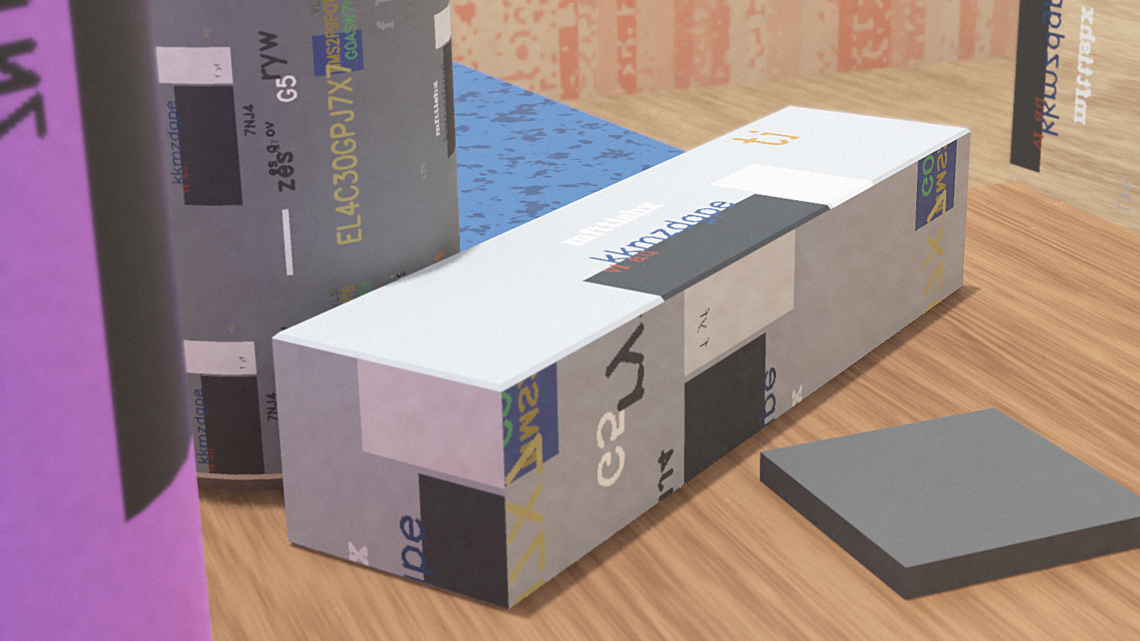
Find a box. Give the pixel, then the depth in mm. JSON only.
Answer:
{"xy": [610, 348], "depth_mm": 321}

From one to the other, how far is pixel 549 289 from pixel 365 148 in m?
0.041

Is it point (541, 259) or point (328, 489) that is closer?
point (328, 489)

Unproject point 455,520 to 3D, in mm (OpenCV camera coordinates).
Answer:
(-19, 32, 309)

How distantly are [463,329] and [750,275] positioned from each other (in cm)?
6.6

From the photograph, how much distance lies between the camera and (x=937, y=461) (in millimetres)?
346

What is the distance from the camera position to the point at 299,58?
1.068 ft

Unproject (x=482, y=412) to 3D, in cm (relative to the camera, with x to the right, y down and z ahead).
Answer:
(-1.4, 1.4, 29.8)

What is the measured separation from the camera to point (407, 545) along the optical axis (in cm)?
31.6

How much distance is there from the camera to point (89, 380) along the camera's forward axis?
188 mm

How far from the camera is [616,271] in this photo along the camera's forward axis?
0.347 m

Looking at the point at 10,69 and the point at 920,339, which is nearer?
the point at 10,69

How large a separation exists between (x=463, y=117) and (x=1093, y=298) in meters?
0.250

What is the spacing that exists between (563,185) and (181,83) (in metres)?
0.234

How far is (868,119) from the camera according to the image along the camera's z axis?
451 millimetres

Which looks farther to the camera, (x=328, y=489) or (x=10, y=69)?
(x=328, y=489)

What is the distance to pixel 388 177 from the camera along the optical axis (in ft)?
1.120

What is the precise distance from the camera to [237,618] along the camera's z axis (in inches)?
12.14
